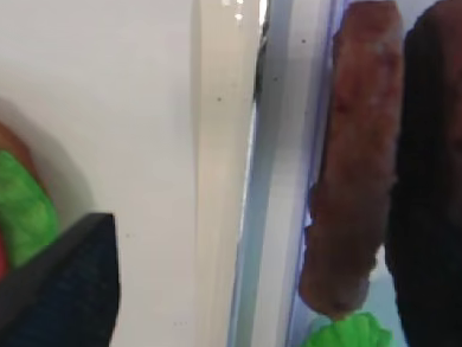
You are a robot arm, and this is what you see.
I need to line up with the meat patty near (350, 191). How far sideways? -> About 2.0 centimeters right.
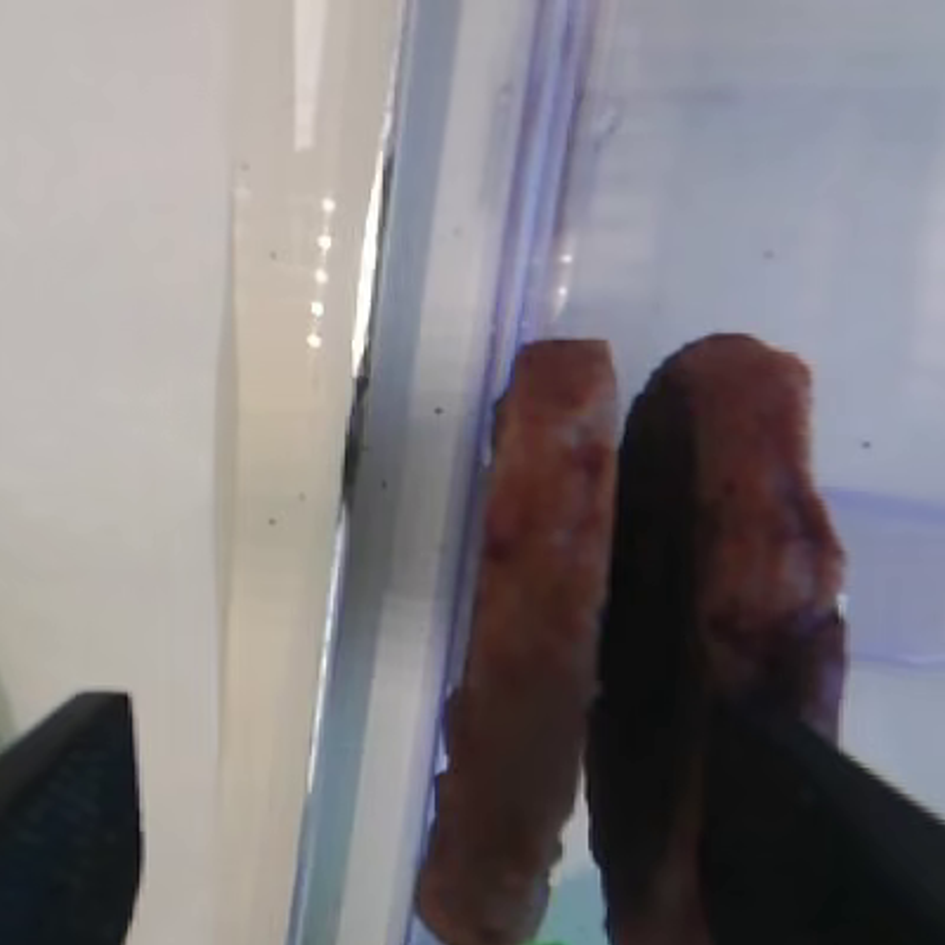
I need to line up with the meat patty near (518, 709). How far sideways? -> About 1.1 centimeters right.
